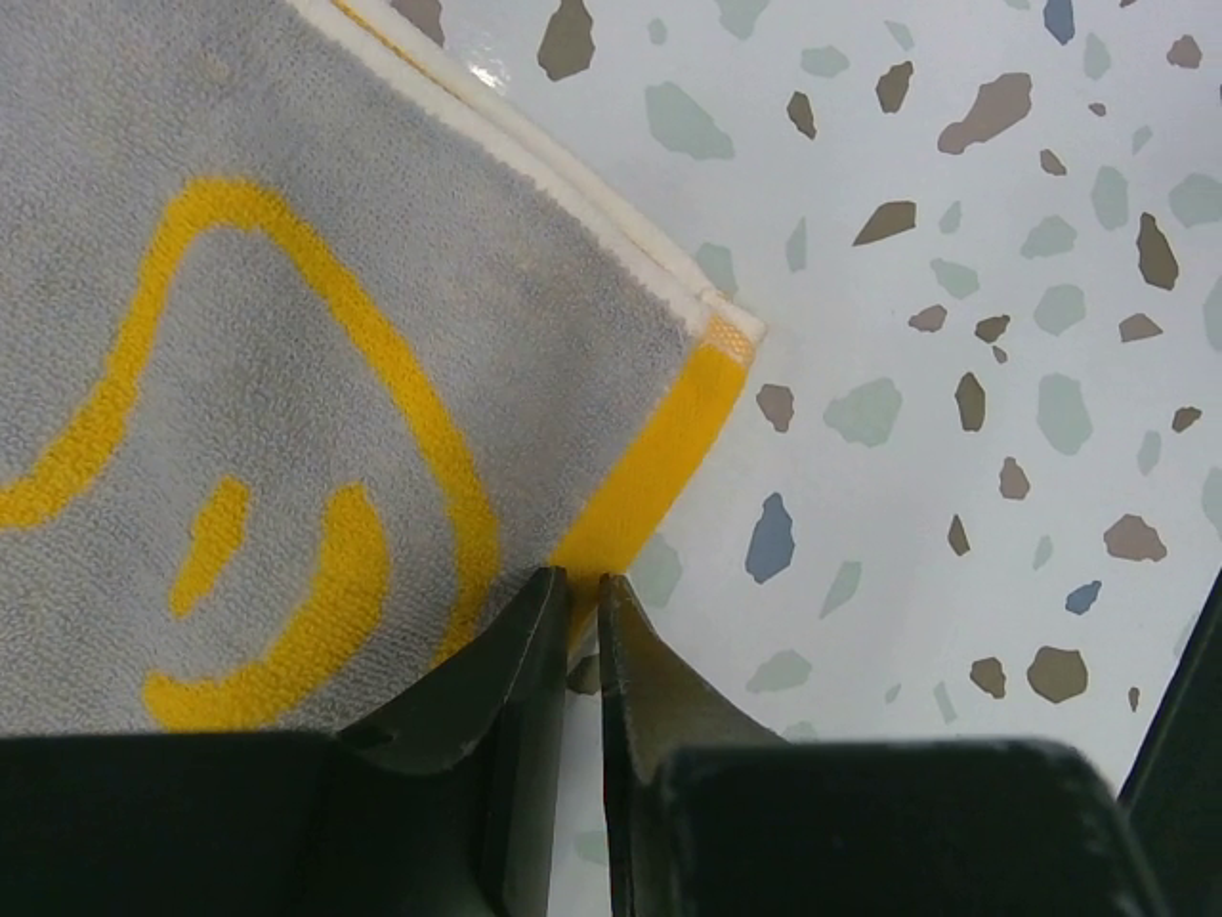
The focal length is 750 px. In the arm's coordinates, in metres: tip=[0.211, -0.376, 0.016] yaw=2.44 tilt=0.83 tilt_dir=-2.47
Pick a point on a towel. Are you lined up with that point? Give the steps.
Towel: at (350, 362)
Going straight down, the gripper lands at: (580, 585)
Offset right in the image ≈ -0.045 m
Offset up in the image ≈ 0.043 m
Image right, in the arm's axes = (cos(yaw), sin(yaw)) = (cos(2.44), sin(2.44)) = (-0.764, 0.645)
Image up, in the arm's axes = (-sin(yaw), cos(yaw)) = (-0.645, -0.764)
Move = offset right * image right + offset up * image up = -0.045 * (-0.764, 0.645) + 0.043 * (-0.645, -0.764) = (0.007, -0.062) m
Target = tip + move = (0.211, -0.376) + (0.007, -0.062) = (0.218, -0.438) m
Distance to move = sqrt(0.007^2 + (-0.062)^2) = 0.062 m
Lined up (within 0.02 m)? 0.062 >= 0.02, so no
